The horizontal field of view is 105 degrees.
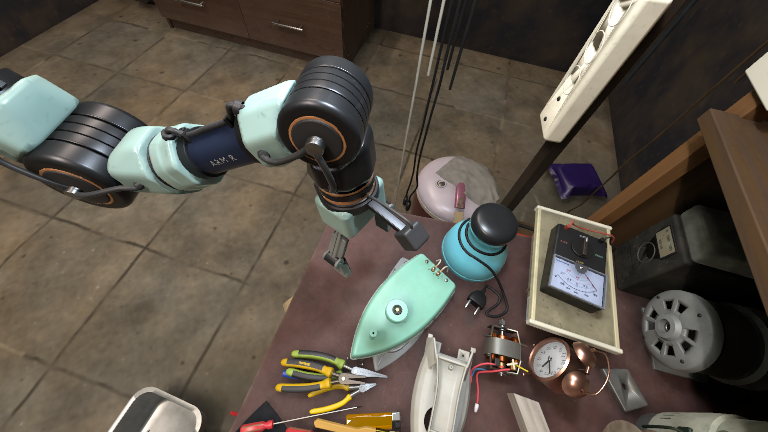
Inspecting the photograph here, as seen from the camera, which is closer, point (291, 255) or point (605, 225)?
point (605, 225)

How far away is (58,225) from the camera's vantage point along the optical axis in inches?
44.04

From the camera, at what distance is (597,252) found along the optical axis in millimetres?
525

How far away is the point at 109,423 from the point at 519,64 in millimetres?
2430

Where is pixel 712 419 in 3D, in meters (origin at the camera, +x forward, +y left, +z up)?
(0.384, -0.422, -0.261)

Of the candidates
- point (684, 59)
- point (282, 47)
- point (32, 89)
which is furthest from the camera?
point (282, 47)

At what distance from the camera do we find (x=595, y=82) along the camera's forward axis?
14.76 inches

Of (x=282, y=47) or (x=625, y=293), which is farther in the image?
(x=282, y=47)

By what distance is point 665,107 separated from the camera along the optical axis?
1.261m

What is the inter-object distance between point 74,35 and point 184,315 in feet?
6.230

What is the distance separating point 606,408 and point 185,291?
1.175 metres

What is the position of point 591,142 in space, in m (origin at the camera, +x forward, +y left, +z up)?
(1.539, -1.066, 0.378)

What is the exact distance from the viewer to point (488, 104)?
5.379 ft

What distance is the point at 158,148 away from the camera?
30.6 centimetres

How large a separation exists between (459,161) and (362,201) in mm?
807

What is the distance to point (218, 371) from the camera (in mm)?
912

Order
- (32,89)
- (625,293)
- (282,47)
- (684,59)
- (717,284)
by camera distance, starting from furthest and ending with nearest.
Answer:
(282,47), (684,59), (625,293), (717,284), (32,89)

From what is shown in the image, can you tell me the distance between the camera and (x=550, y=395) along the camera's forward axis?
0.494 metres

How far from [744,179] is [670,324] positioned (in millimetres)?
274

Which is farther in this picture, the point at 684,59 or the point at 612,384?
the point at 684,59

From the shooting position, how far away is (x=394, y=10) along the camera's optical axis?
1.845 metres

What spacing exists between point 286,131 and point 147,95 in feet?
5.786

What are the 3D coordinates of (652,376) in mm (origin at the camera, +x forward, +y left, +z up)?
(520, -466, -278)
